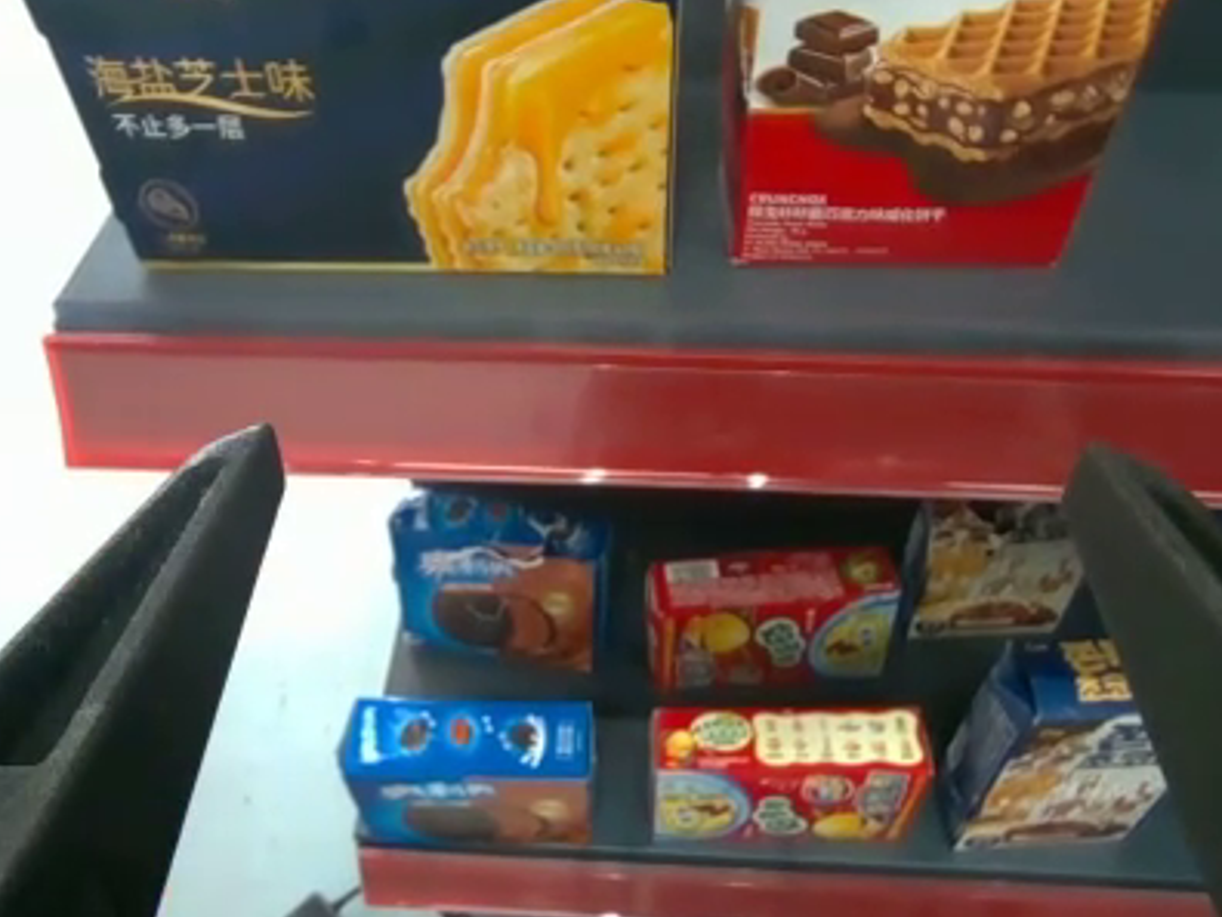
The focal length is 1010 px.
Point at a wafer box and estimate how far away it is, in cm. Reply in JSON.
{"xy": [933, 72], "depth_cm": 24.2}
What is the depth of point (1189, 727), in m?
0.099
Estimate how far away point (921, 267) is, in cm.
28.0
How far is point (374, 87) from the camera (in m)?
0.242
